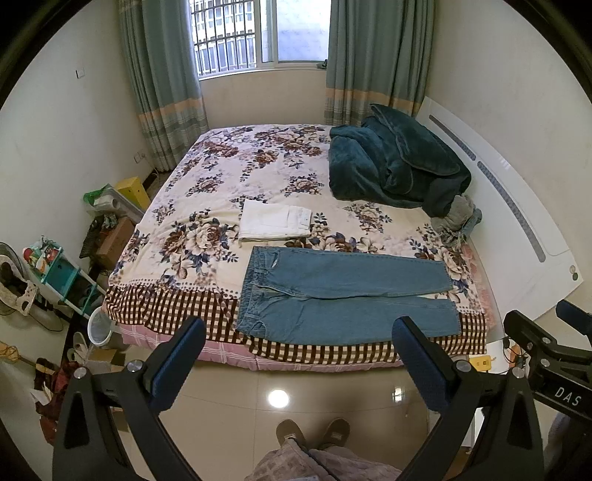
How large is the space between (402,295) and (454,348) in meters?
0.318

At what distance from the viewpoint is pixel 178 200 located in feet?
3.759

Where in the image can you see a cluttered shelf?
(55, 269)

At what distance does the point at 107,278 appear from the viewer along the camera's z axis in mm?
1282

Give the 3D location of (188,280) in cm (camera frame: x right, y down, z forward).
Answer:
(-44.2, 13.4, 81.0)

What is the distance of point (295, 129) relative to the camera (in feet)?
5.471

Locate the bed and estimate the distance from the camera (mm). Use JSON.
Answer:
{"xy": [207, 207], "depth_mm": 1085}

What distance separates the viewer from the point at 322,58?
58.66 inches

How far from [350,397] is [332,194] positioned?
1042 millimetres

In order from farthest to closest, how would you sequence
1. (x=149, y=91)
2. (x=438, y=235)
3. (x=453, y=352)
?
1. (x=149, y=91)
2. (x=438, y=235)
3. (x=453, y=352)

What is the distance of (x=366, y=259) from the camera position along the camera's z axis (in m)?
0.888

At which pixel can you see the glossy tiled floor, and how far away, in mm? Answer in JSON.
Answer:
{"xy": [333, 392], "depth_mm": 931}

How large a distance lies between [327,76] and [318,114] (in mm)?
414

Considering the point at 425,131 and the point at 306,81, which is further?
the point at 306,81

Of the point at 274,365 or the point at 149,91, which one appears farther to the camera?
the point at 149,91

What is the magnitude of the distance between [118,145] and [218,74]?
1168 millimetres

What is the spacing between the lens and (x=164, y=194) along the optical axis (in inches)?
47.90

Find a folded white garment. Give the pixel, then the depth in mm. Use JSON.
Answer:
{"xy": [273, 219], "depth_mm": 998}

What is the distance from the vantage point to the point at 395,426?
0.791 m

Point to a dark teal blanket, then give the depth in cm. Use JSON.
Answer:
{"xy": [396, 162], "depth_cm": 101.7}

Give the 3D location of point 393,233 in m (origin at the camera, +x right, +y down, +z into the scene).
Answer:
(0.429, -0.062, 0.992)

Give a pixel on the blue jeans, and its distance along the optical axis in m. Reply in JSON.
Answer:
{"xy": [343, 296], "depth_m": 0.778}

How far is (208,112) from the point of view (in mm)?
1838
